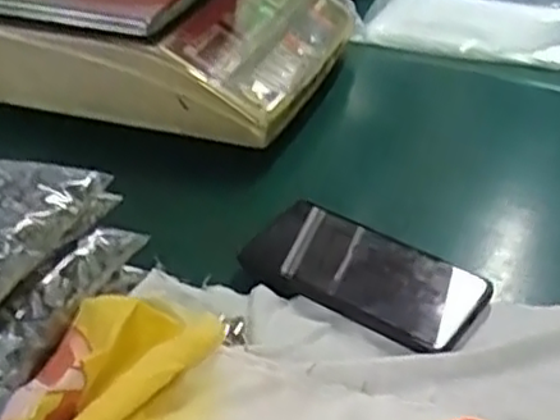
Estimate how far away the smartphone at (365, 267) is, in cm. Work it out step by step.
Edge pixels: (256, 235), (470, 327)
Real size across the line of sight ≈ 15.6 cm
Size in pixels = sqrt((470 - 256)^2 + (327 - 235)^2) = 233 px
Focal length ≈ 780 px
Depth = focal length * real size / size in pixels = 780 * 15.6 / 233 = 52.2 cm
